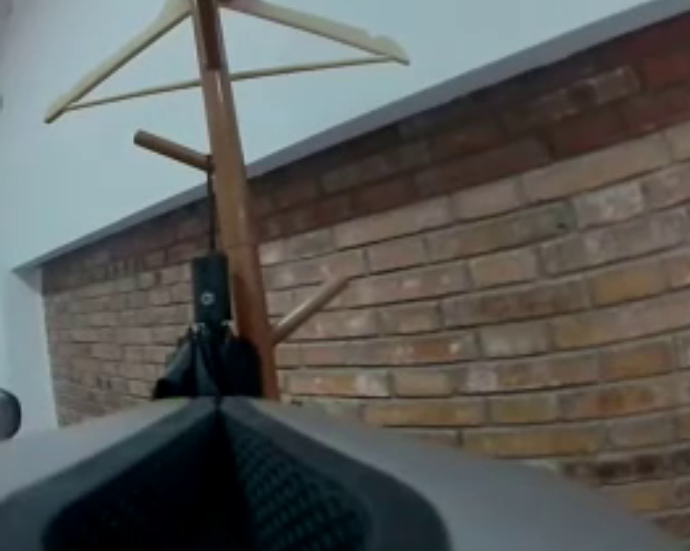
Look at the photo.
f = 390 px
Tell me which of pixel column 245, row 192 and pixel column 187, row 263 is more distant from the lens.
pixel column 187, row 263
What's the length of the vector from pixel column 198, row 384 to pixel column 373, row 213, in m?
0.550 metres
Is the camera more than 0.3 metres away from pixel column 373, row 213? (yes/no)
yes
